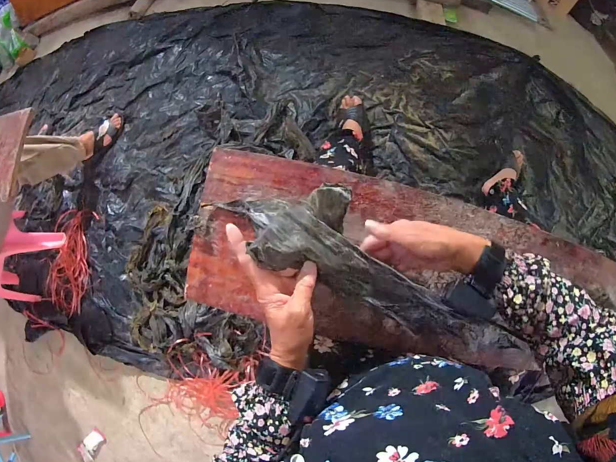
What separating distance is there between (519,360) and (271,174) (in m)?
0.547

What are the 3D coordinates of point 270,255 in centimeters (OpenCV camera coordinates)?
(-3.9, 2.5, 31.9)

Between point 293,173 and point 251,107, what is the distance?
60.9cm

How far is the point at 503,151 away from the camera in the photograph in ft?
2.944

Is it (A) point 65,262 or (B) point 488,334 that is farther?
(A) point 65,262

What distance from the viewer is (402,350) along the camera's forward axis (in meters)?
0.450

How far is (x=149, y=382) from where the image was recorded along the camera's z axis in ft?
2.634

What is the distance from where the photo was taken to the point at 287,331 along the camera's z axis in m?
0.319

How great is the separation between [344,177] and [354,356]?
0.285 meters

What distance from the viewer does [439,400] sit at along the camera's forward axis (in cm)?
25.6

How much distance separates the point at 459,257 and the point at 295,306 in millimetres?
199

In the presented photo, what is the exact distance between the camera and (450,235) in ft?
1.101

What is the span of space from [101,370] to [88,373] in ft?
0.262

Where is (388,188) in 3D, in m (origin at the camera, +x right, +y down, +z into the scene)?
(0.118, -0.063, 0.436)

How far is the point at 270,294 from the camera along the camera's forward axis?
1.071 feet

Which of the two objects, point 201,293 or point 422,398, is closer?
point 422,398

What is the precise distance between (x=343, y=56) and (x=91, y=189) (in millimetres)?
1064

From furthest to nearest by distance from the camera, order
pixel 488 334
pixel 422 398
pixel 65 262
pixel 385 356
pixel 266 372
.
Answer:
pixel 65 262, pixel 385 356, pixel 488 334, pixel 266 372, pixel 422 398

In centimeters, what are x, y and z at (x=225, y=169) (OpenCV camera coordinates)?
(-12.7, -9.7, 45.9)

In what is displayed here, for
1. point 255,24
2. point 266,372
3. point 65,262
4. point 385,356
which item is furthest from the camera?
point 255,24

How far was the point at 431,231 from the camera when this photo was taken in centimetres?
34.5

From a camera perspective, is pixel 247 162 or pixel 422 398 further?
pixel 247 162

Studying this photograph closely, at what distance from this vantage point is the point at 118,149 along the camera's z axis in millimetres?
962
